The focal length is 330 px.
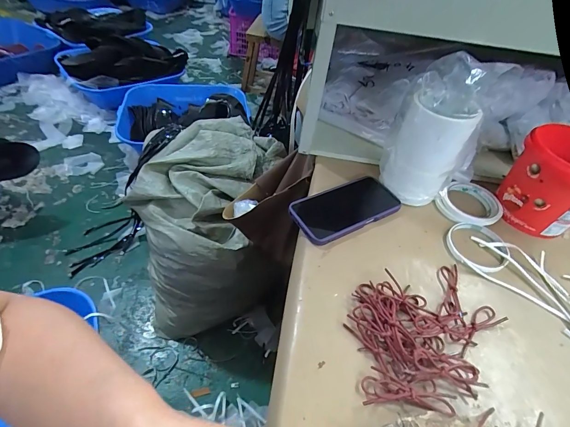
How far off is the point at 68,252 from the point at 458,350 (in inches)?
46.29

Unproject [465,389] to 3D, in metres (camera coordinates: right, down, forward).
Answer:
(0.182, 0.177, 0.334)

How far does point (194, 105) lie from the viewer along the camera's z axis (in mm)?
1511

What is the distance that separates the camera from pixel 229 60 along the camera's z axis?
200.3 cm

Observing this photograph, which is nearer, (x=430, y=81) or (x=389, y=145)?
(x=430, y=81)

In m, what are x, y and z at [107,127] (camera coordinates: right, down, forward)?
(-0.773, -0.375, 1.439)

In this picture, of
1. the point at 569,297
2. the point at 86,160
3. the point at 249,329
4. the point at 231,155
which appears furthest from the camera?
the point at 86,160

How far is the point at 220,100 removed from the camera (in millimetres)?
1484

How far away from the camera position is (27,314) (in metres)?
0.24

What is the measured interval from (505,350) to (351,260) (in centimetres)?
19.2

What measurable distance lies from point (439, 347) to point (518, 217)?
24.7 cm

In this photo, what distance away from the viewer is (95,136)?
1.41 m

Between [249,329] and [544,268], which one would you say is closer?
[544,268]

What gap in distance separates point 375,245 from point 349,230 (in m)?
0.04

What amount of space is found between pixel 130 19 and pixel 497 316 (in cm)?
170.5

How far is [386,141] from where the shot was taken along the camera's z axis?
20.10 inches

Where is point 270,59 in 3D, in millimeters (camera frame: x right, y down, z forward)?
(-87, -929, 1991)

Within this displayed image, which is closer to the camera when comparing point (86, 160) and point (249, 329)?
point (249, 329)

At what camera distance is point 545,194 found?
436 mm

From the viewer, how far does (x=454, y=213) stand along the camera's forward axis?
0.49 m

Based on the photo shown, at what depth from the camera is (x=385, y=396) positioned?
0.32 m

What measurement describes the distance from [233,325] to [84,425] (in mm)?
916

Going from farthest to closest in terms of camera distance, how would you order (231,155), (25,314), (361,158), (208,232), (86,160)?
1. (86,160)
2. (231,155)
3. (208,232)
4. (361,158)
5. (25,314)
